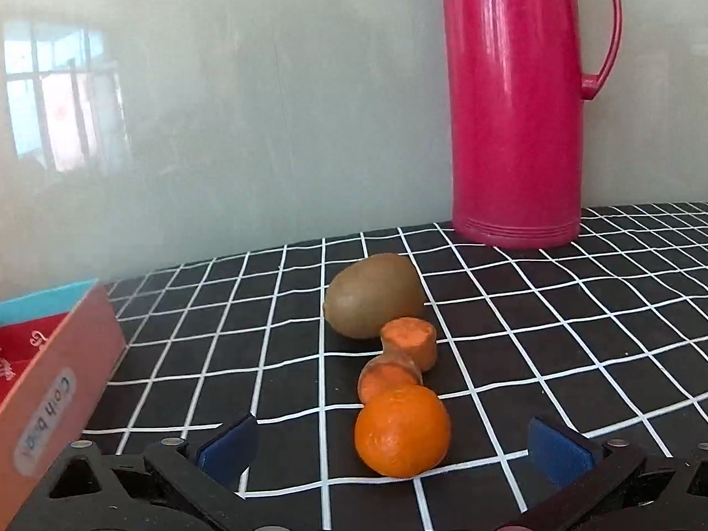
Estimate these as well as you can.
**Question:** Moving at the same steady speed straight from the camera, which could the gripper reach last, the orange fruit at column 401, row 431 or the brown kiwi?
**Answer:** the brown kiwi

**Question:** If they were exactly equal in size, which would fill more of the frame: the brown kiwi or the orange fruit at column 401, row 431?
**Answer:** the orange fruit

